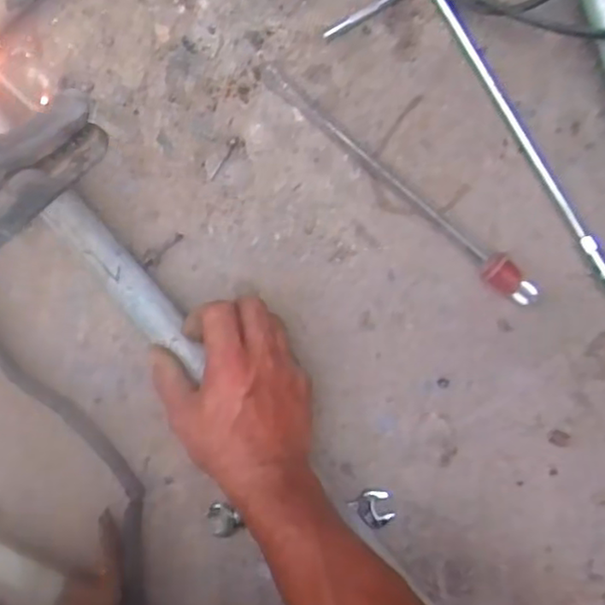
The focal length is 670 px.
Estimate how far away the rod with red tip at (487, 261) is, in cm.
51.1
